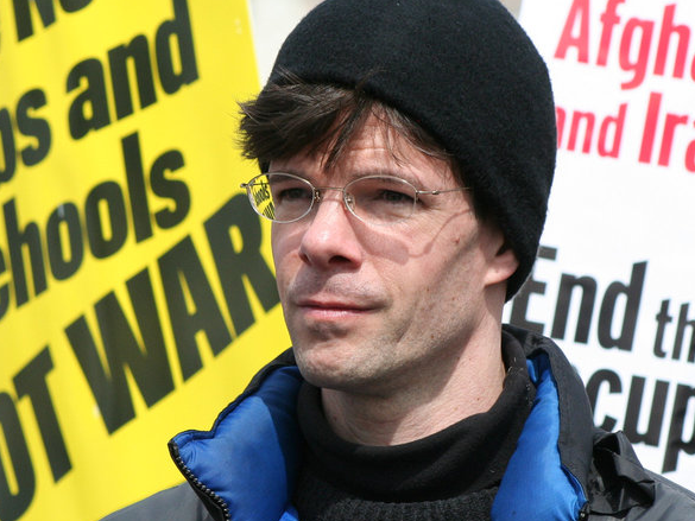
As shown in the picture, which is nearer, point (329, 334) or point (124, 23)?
point (329, 334)

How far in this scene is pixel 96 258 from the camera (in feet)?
10.6

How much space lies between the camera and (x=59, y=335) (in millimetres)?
3237

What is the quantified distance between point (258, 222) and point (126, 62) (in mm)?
495

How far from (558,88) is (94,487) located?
4.18 ft

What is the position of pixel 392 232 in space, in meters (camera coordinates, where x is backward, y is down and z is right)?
(-2.16, -0.04, 0.07)

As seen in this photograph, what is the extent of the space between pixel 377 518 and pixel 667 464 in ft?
3.10

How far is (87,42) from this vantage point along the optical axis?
332cm

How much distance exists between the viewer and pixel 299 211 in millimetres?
2216

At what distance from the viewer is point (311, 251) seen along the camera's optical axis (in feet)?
7.05

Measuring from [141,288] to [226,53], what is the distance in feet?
1.74

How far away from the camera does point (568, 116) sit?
2.99 m

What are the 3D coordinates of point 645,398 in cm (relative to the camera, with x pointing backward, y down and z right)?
(-290, 27, 58)

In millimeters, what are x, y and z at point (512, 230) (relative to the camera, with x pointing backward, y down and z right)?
(-2251, -45, 249)

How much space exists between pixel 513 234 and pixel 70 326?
4.28 feet

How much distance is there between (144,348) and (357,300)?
1.14 m

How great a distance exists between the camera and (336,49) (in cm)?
216

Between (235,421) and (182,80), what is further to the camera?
(182,80)

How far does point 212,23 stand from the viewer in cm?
315

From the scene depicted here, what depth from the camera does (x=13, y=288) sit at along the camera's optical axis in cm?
331

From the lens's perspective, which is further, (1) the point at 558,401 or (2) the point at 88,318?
(2) the point at 88,318
